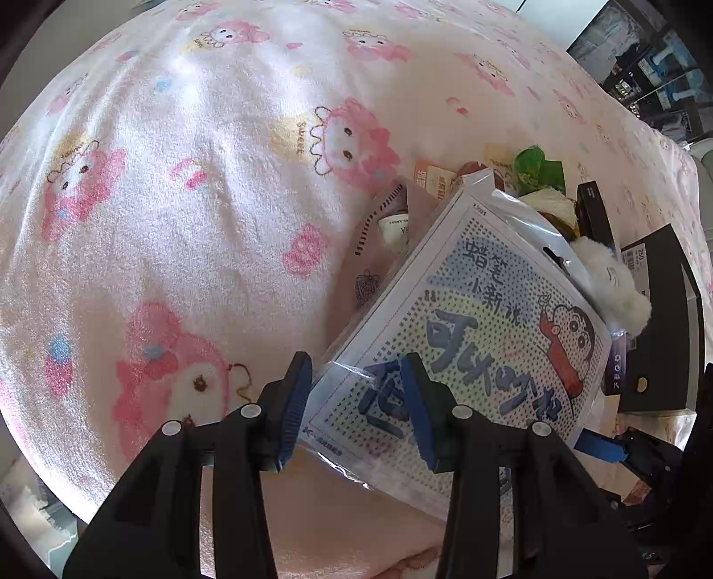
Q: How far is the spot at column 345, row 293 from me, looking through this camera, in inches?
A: around 5.3 inches
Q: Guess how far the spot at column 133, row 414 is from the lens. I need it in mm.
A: around 88 millimetres
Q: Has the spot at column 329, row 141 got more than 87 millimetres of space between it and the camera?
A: yes
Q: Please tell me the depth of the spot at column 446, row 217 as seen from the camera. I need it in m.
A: around 0.158 metres
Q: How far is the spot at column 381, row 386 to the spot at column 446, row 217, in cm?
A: around 10.7 centimetres
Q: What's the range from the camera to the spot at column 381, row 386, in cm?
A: around 12.6 centimetres
